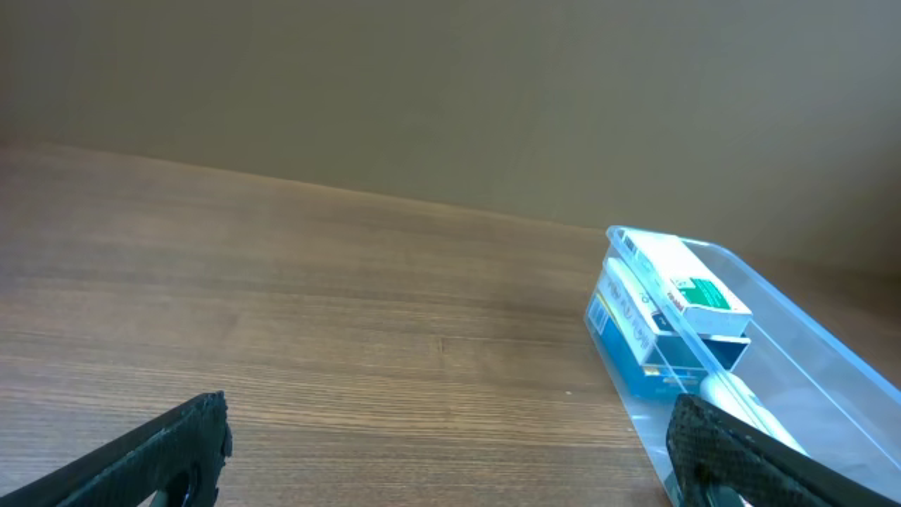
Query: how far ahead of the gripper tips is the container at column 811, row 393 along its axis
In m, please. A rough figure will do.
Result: ~0.18 metres
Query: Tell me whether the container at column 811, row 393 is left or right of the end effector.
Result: right
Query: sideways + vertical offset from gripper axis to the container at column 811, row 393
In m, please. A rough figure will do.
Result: right 0.26 metres; down 0.17 metres
